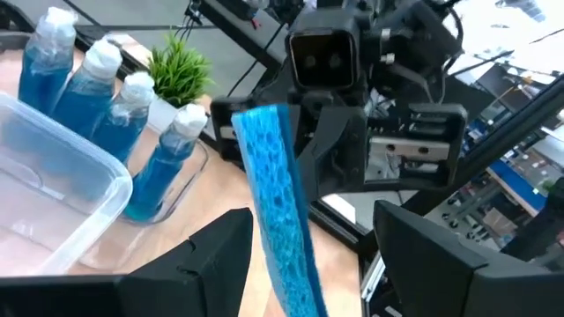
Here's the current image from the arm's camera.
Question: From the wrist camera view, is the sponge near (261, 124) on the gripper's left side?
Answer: yes

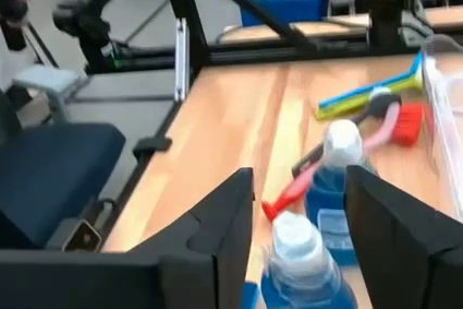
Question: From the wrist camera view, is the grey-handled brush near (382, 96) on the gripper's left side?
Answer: no

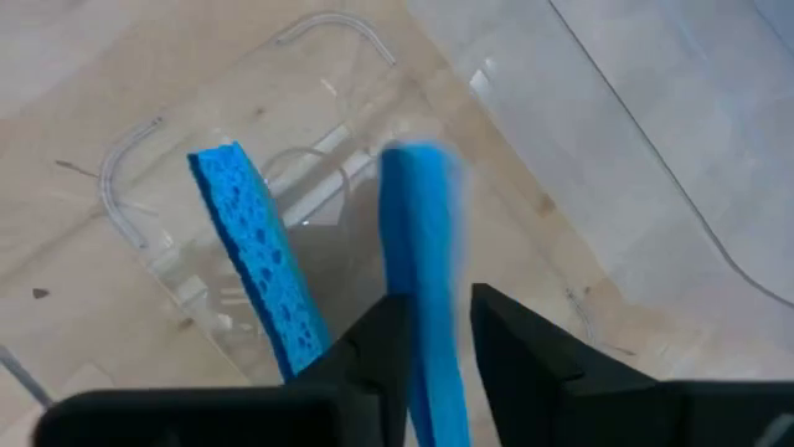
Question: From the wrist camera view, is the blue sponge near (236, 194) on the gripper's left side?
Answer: yes

